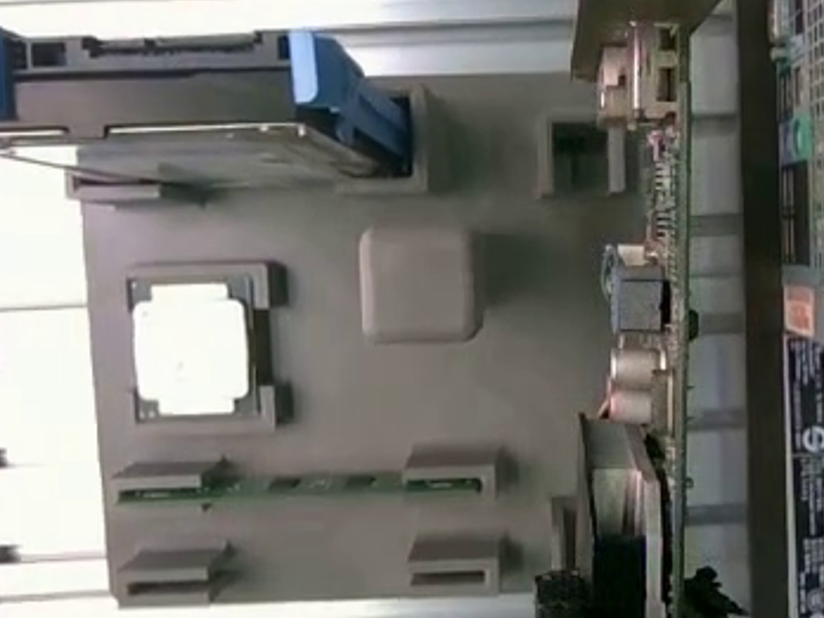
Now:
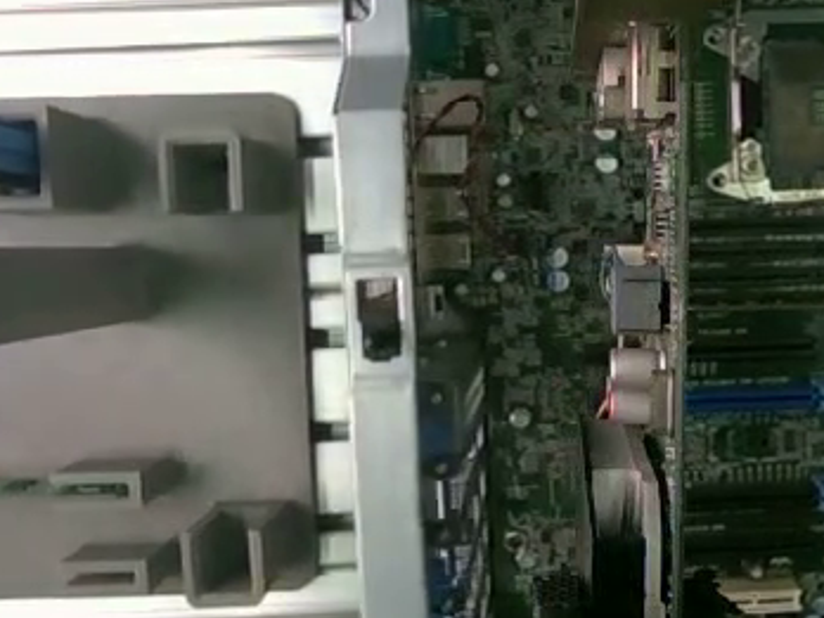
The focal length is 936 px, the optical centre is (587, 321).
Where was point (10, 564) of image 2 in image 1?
[335, 564]
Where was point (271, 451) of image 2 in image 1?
hidden
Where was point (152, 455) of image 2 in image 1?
[488, 450]
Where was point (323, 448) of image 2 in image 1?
hidden
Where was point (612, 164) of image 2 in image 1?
out of view
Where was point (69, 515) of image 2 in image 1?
[397, 512]
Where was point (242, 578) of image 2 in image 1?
hidden
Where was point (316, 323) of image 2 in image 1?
hidden
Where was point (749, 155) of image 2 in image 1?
out of view
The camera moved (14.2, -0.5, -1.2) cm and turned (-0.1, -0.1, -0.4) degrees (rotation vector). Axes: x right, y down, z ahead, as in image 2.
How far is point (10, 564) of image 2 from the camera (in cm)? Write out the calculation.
Match in image 1: (335, 564)
Lens distortion: small
With the camera's turn undone = (335, 564) rotated by (0.1, 0.1, 0.4) degrees = (335, 560)
Shift in x = 335 − 10 = 325 px
Pixels from centre = 335 − 587 = -252 px
Depth = (focal length × move right − pixels from centre × move ahead) ÷ shift = (936 × 14.2 − (-252) × (-1.2)) ÷ 325 = (13291.2 − 302.4) ÷ 325 = 12988.8 ÷ 325 = 40.0 cm
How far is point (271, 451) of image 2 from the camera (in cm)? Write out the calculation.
Match in image 1: hidden, so can't triangulate
Depth by eye ≈ 39.3 cm
